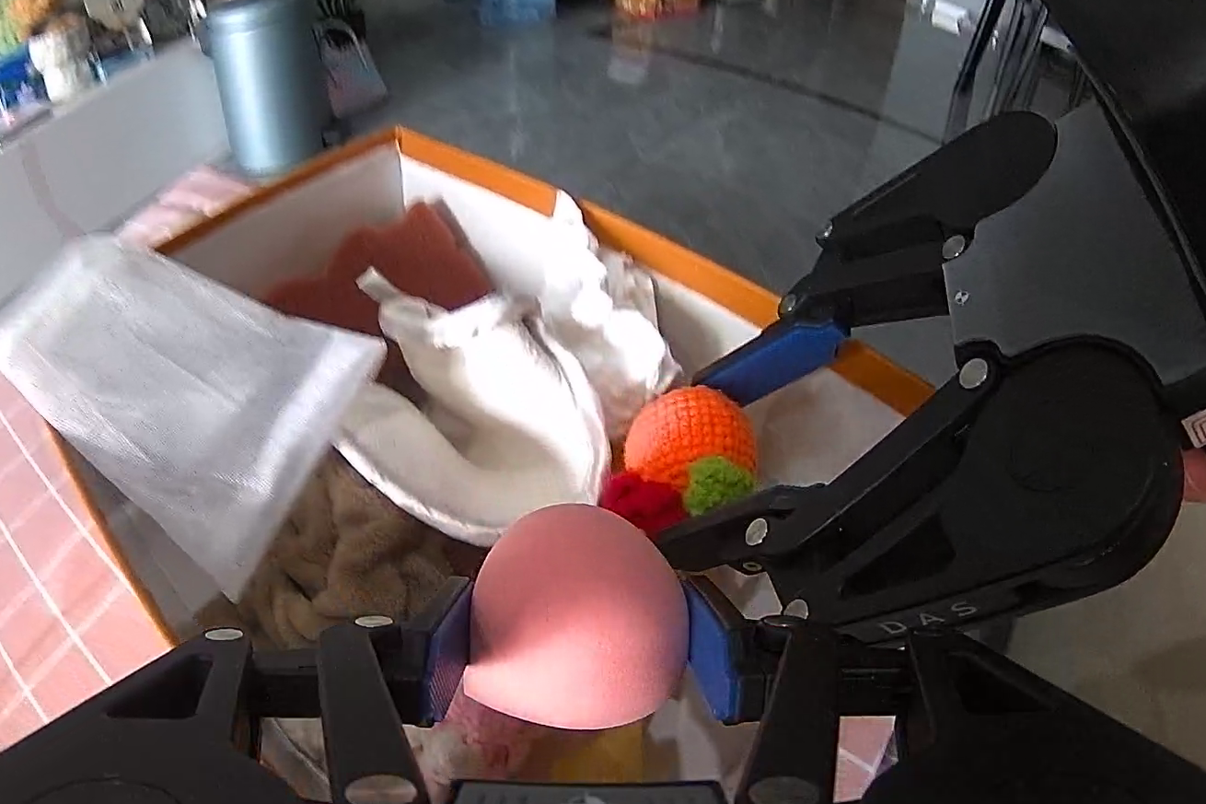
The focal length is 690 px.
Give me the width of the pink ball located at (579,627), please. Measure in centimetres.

4.1 centimetres.

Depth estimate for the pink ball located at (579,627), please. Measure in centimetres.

12.2 centimetres.

